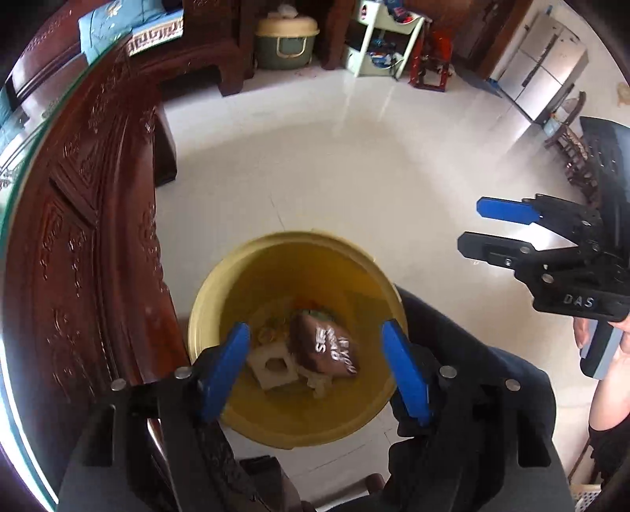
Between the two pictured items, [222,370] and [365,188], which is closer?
[222,370]

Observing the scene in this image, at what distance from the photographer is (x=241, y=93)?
85.7cm

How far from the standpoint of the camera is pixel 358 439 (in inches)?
18.86

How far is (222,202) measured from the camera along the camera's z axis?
64.1cm

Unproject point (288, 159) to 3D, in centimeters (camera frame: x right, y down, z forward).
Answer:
(-9.0, -33.9, 73.8)

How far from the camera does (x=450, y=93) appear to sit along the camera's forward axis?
1.288 meters

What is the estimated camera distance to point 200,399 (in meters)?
0.066

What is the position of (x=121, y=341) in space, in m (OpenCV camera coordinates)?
(-0.173, 0.070, 0.155)

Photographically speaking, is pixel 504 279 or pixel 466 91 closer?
pixel 504 279

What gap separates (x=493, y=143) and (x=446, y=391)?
1751mm

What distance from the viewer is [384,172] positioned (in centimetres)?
79.2

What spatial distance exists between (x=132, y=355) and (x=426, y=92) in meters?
1.807

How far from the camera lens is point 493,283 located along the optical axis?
711mm

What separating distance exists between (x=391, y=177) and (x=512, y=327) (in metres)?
0.733

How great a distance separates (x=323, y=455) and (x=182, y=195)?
812 mm

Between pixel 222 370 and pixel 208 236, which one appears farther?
pixel 208 236

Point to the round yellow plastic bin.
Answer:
(212,307)

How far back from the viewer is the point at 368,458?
46.1 centimetres
